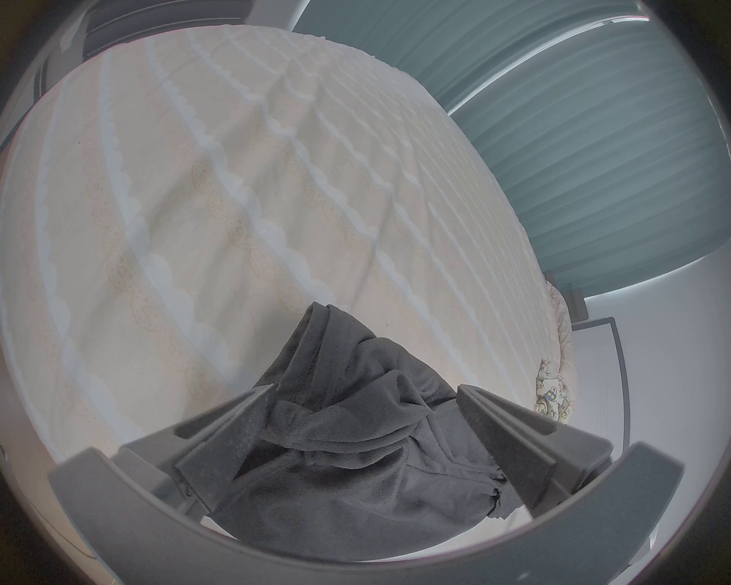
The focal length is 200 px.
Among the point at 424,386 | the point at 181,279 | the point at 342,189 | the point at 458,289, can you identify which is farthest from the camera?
the point at 458,289

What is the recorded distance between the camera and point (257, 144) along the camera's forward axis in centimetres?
13.7

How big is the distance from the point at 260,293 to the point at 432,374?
0.154 m

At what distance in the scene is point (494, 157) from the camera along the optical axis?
3.287 ft

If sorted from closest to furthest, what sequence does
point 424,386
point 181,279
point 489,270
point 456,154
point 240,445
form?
point 240,445 < point 181,279 < point 424,386 < point 489,270 < point 456,154

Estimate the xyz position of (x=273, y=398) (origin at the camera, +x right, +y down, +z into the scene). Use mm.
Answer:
(-47, 54, 88)

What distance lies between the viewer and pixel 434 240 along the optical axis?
0.835ft

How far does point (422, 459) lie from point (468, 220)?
0.399 meters

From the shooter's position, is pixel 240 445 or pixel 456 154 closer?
pixel 240 445

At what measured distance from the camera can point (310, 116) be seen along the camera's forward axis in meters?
0.181

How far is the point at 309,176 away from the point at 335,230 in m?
0.059

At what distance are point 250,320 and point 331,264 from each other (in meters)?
0.074

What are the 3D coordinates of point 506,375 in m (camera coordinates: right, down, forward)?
(0.264, 0.155, 0.305)

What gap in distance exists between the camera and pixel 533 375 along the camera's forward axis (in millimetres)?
428

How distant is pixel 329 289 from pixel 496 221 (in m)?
0.614

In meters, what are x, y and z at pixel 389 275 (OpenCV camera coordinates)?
(0.023, -0.016, 0.189)

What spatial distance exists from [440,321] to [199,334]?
0.220 m

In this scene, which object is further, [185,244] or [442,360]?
[442,360]

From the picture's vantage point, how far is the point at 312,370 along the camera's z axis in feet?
0.357

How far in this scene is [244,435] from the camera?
6.1 centimetres

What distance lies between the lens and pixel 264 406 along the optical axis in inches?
3.11

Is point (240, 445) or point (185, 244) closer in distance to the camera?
point (240, 445)

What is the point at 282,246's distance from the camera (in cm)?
13.4
